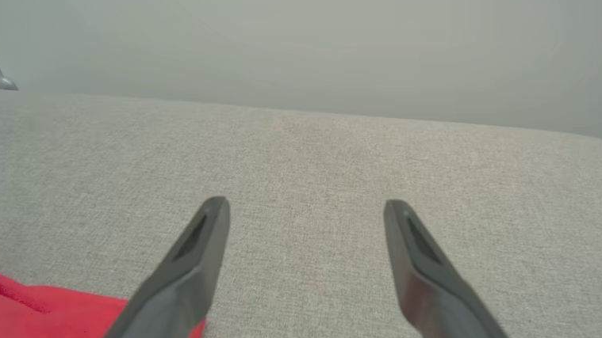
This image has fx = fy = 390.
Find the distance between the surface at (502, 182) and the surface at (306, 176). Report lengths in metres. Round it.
0.17 m
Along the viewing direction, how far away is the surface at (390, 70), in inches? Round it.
24 in
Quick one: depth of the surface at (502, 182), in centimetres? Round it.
35 cm
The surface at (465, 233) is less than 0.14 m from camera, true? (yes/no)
No
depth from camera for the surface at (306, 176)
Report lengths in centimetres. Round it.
34 cm
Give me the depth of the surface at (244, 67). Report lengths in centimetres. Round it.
67 cm
